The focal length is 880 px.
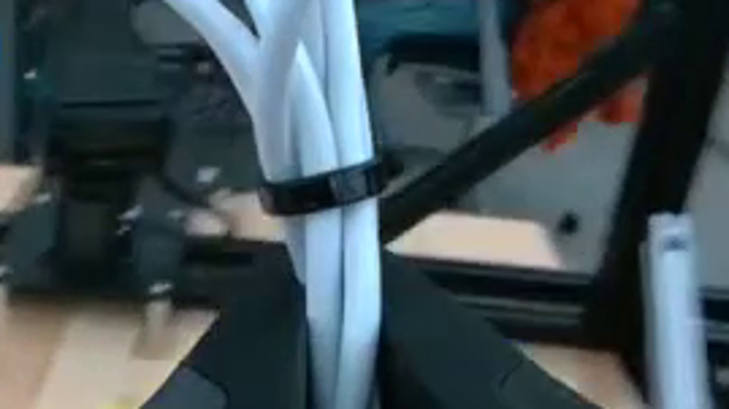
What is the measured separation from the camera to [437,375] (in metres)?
0.075

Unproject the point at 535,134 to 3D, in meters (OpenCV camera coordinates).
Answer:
(0.103, -0.045, 0.562)

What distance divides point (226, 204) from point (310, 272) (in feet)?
2.057

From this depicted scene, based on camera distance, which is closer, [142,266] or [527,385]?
[527,385]

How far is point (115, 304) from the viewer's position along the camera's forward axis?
586 millimetres

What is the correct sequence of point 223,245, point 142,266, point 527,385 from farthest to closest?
point 223,245
point 142,266
point 527,385

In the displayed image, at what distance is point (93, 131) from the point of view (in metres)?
0.524

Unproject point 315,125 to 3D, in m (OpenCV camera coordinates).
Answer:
(-0.005, -0.008, 0.093)

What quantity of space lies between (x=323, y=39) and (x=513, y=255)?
64.3 centimetres

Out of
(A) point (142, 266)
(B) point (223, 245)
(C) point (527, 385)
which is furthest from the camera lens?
(B) point (223, 245)

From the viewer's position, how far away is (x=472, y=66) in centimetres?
241.5

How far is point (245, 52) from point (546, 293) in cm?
59.2

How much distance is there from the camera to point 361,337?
0.088 metres

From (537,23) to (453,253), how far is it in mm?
1830

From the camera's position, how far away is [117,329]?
0.563 m

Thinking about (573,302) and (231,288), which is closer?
(231,288)

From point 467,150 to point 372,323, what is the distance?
48.9 centimetres

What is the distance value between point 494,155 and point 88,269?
27.5 cm

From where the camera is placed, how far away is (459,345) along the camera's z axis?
82 mm

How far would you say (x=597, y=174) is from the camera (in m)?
3.213

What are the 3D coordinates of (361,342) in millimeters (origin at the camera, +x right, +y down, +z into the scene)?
(-1, 13, 87)

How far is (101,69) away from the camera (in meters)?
0.529

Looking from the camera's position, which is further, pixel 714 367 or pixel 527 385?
pixel 714 367
